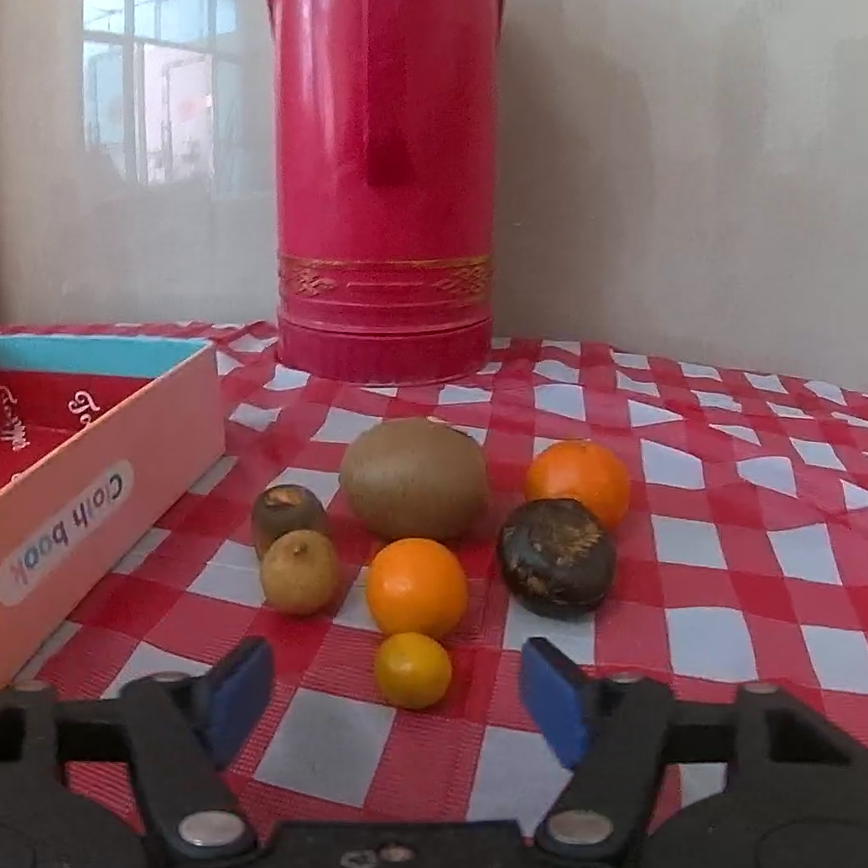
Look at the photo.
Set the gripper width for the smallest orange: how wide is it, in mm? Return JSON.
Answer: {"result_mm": 22}
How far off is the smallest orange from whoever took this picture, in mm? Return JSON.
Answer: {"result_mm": 163}
